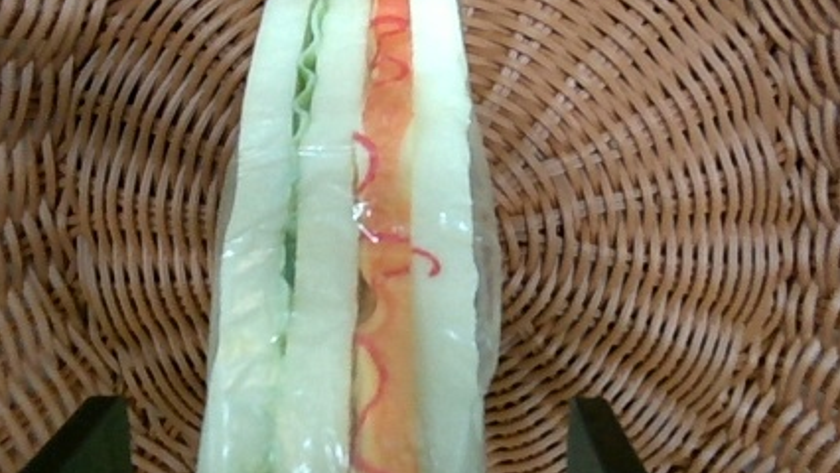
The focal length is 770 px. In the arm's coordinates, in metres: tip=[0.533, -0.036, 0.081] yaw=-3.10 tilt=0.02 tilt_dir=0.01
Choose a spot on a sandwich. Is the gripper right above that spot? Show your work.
Sandwich: pixel (357, 337)
Where the gripper would land: (354, 412)
Offset right in the image ≈ 0.003 m
Offset up in the image ≈ 0.027 m
Image right, in the arm's axes = (cos(yaw), sin(yaw)) = (cos(-3.10), sin(-3.10)) = (-0.999, -0.042)
Image up, in the arm's axes = (-sin(yaw), cos(yaw)) = (0.042, -0.999)
Move = offset right · image right + offset up · image up = 0.003 · (-0.999, -0.042) + 0.027 · (0.042, -0.999) = (-0.002, -0.027) m
Goal = tip + move = (0.533, -0.036) + (-0.002, -0.027) = (0.531, -0.063) m
Length of the move = √((-0.002)² + (-0.027)²) = 0.027 m
Lined up (within 0.02 m)? 0.027 ≥ 0.02, so no
